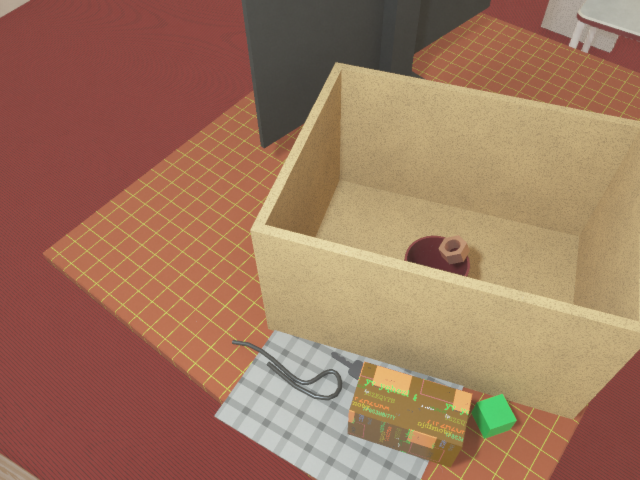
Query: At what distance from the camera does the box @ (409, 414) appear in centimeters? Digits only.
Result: 63.6
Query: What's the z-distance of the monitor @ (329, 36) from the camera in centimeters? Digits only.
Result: 82.7
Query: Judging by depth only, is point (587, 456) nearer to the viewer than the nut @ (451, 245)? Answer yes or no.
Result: no
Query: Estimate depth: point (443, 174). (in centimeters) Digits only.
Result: 86.6
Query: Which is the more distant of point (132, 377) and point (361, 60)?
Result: point (132, 377)
